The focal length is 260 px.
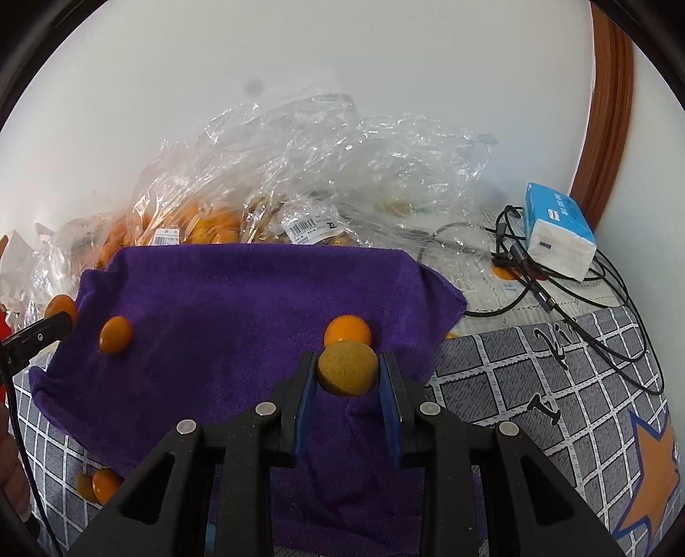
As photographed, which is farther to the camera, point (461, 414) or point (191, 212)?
point (191, 212)

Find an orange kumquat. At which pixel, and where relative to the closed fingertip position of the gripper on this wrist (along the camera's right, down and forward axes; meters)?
[348, 331], offset (0.000, -0.011, 0.038)

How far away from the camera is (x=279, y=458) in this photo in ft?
0.21

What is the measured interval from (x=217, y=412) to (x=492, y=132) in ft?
1.45

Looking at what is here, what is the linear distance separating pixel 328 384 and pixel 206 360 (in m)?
0.13

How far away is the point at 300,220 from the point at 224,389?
0.16 metres

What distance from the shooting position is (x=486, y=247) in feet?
0.88

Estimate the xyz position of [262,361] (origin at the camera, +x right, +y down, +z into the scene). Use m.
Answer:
(-0.061, 0.050, 0.180)

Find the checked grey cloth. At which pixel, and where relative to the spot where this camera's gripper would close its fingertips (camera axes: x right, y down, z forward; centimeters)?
[536,385], offset (14.0, 3.4, 2.2)

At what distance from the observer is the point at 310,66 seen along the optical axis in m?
0.23

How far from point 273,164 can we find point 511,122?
0.33 m

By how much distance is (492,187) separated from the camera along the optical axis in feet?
1.12

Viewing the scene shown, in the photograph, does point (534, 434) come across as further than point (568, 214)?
No

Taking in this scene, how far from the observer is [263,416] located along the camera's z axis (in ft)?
0.24

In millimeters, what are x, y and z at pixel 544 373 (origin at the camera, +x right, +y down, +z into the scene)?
(158, 65, 160)

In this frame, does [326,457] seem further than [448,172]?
No

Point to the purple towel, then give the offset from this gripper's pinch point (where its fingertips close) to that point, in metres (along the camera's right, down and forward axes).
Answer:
[222,309], offset (-0.111, -0.021, 0.084)

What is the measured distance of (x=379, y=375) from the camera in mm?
110

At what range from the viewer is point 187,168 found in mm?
254

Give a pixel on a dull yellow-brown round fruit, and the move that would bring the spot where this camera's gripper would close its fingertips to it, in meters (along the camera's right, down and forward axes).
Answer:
(348, 368), offset (-0.001, -0.006, -0.025)

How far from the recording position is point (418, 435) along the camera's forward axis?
70 millimetres
